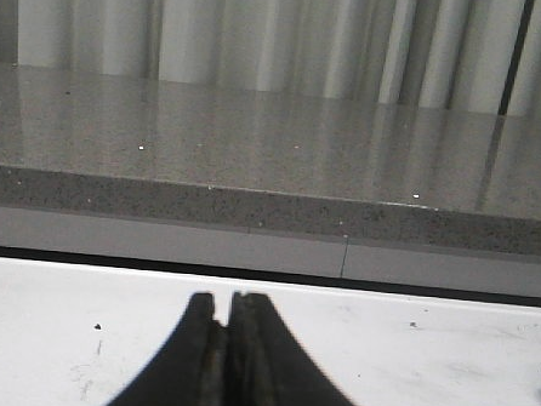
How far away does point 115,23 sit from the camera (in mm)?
1080

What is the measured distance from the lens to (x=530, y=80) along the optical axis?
1.172m

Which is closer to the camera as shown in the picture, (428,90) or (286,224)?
(286,224)

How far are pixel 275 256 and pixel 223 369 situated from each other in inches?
19.74

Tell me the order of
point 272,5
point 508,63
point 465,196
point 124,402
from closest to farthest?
point 124,402 < point 465,196 < point 272,5 < point 508,63

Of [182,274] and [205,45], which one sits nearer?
[182,274]

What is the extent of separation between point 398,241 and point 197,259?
200 millimetres

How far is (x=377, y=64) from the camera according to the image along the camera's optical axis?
1.150 m

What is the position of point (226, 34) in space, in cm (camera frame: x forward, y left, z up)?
(112.5, 8.4, 32.0)

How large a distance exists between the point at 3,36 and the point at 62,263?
68.6 cm

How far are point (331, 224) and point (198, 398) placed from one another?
505 mm

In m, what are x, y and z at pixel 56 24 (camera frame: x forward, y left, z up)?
(1.059, 0.387, 0.322)

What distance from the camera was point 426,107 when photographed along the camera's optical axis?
117.0cm

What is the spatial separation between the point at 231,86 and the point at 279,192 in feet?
2.085

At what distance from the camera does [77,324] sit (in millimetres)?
482

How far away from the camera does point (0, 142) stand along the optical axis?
61.8 centimetres

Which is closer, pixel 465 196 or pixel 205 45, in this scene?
pixel 465 196

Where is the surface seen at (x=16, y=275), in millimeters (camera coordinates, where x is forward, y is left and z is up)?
(546, 237, -68)

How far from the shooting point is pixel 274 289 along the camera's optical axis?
583 mm

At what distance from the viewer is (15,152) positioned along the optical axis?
0.593 meters

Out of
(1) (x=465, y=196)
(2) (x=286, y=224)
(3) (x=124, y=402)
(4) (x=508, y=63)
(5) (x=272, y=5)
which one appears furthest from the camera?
(4) (x=508, y=63)

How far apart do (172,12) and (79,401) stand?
0.824 m

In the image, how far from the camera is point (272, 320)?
0.108 metres
